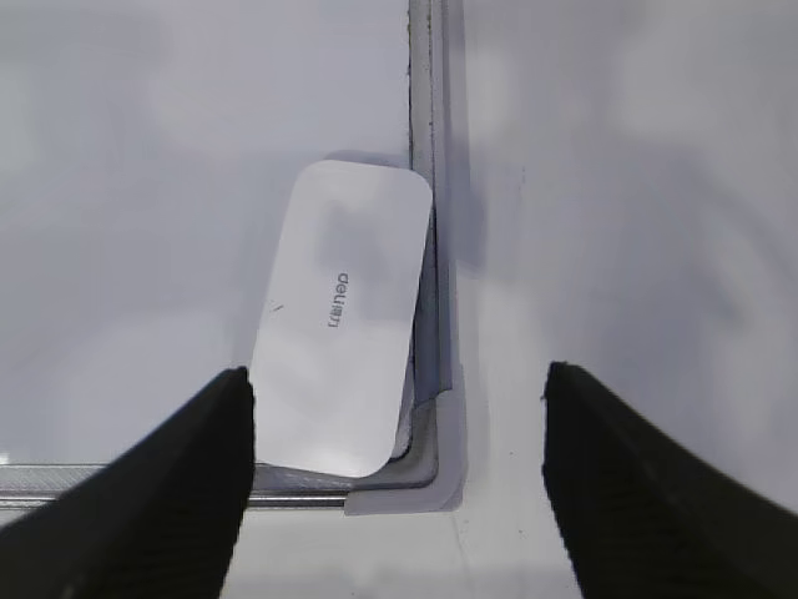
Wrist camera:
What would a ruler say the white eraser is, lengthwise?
12.8cm end to end.
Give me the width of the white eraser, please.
Around 5.8cm across.
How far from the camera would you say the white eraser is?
It's roughly 24.0cm from the lens.
